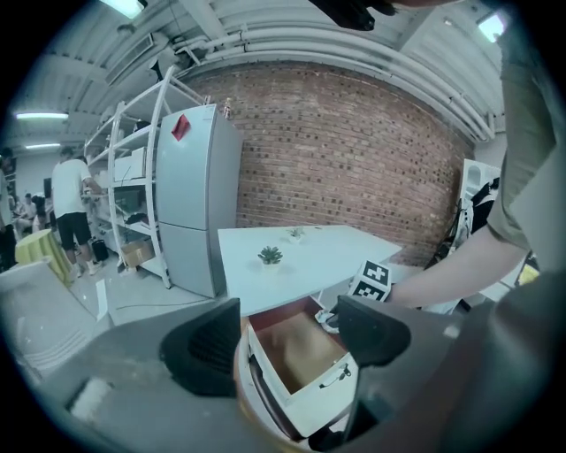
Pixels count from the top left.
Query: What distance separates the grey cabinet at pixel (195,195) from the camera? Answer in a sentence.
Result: From the viewpoint of this photo, the grey cabinet at pixel (195,195) is 771 millimeters away.
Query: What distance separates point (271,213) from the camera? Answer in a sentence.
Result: From the viewpoint of this photo, point (271,213) is 1363 millimeters away.
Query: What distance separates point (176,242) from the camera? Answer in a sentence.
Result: From the viewpoint of this photo, point (176,242) is 888 millimeters away.
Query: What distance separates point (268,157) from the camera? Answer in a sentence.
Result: From the viewpoint of this photo, point (268,157) is 1206 millimeters away.
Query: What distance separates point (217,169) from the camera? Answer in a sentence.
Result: From the viewpoint of this photo, point (217,169) is 857 millimeters away.
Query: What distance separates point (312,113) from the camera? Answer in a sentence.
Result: From the viewpoint of this photo, point (312,113) is 1036 millimeters away.
